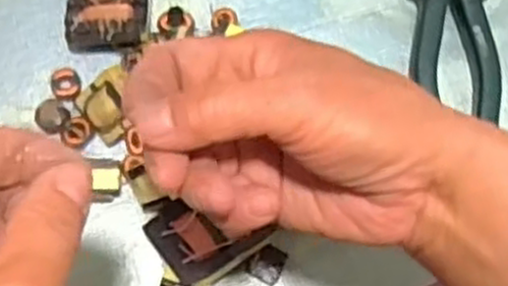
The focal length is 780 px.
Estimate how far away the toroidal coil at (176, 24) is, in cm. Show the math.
Endpoints: (156, 23), (195, 23)
Actual size ≈ 2.5 cm
Apparent size = 195 − 156 = 39 px
Distance = focal length × actual size ÷ apparent size = 780 × 2.5 ÷ 39 = 50.0 cm
